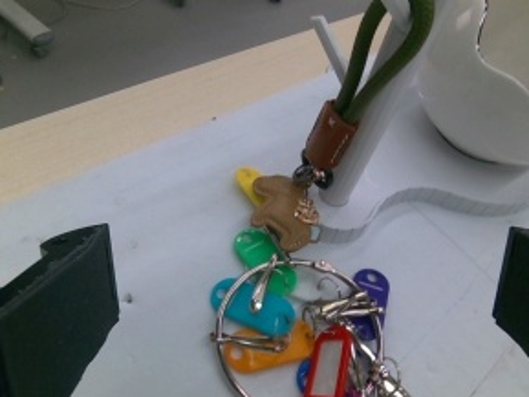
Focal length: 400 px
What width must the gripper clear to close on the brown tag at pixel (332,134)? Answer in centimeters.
about 2.1 cm
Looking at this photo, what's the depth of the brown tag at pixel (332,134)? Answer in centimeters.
about 20.0 cm
